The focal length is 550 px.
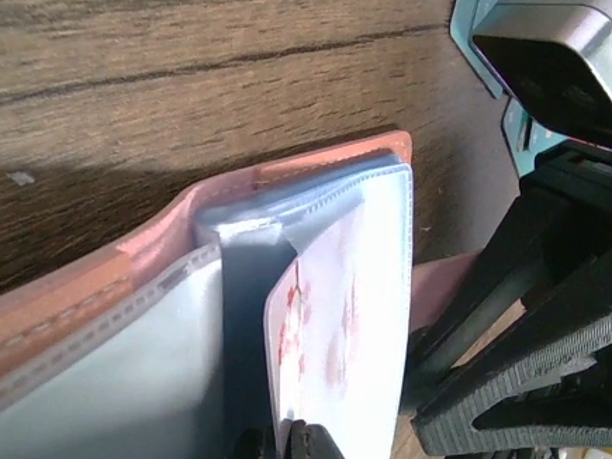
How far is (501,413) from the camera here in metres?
0.159

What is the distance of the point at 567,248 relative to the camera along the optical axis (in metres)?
0.171

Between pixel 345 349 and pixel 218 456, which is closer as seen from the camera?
pixel 218 456

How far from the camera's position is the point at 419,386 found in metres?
0.166

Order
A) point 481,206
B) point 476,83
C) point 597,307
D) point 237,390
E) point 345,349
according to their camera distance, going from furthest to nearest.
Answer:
point 481,206, point 476,83, point 597,307, point 345,349, point 237,390

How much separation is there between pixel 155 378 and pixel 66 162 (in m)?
0.031

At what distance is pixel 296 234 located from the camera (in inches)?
3.65

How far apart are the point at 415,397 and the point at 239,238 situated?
0.349 feet

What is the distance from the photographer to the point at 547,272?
171mm

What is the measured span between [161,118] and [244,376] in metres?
0.042

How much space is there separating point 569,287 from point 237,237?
4.01 inches

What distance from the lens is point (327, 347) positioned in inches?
4.22

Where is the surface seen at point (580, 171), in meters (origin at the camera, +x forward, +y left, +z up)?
(0.178, -0.086, 0.018)

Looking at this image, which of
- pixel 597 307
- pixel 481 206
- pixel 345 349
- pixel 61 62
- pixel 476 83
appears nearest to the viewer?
pixel 61 62

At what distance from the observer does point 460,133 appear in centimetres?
17.6

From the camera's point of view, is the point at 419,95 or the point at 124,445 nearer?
the point at 124,445

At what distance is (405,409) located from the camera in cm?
16.8

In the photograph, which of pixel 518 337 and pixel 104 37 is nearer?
pixel 104 37

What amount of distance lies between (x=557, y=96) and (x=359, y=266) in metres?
0.074

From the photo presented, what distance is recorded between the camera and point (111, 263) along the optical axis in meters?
0.072

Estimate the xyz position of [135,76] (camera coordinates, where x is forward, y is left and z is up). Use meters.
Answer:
(0.076, 0.023, 0.021)

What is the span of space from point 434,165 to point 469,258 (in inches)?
1.31

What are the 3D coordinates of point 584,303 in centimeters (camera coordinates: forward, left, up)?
(14.1, -7.0, -1.9)
